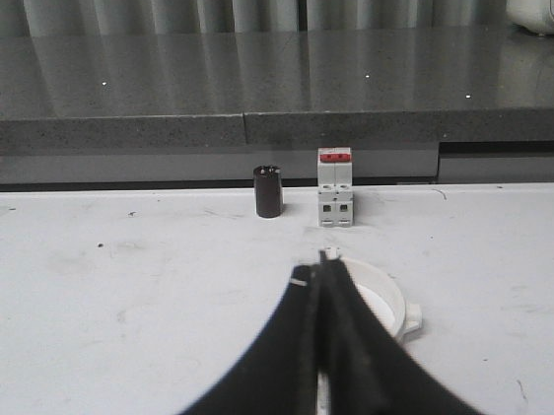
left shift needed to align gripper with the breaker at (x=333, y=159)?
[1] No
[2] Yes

1

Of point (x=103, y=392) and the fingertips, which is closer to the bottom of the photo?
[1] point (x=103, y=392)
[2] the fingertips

1

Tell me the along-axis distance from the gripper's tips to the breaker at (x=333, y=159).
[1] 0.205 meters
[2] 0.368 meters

2

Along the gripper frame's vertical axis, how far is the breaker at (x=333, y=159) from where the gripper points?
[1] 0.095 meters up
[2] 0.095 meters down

2

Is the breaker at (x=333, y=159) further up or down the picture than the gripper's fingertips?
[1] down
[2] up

2

